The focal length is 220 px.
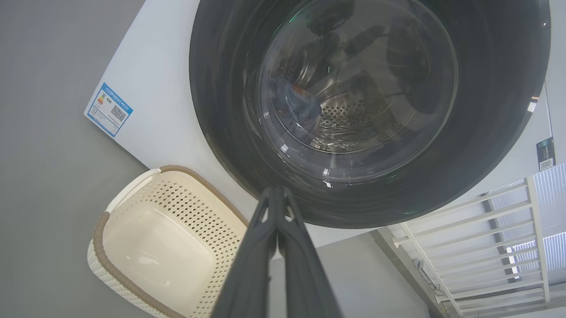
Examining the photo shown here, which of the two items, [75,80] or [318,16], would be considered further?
[75,80]

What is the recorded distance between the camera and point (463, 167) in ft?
1.02

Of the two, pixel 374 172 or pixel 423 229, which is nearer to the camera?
pixel 374 172

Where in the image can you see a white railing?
(487, 230)

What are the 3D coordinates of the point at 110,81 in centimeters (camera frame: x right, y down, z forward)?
(-31.1, -13.2, 38.0)

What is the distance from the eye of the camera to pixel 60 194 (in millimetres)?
358

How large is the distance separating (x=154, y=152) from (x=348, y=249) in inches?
38.43

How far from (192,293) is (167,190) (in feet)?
0.73

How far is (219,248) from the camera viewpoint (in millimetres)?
520

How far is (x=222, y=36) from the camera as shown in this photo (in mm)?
278

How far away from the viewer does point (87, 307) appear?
12.33 inches

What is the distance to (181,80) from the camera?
353mm

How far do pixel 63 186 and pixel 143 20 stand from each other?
32.1cm

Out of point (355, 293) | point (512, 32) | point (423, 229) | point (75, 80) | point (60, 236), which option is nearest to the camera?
point (512, 32)

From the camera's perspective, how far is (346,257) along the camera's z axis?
1012 mm

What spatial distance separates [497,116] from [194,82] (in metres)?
0.41

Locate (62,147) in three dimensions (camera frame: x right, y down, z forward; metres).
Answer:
(-0.419, -0.012, 0.392)

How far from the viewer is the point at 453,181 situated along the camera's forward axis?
0.32 metres
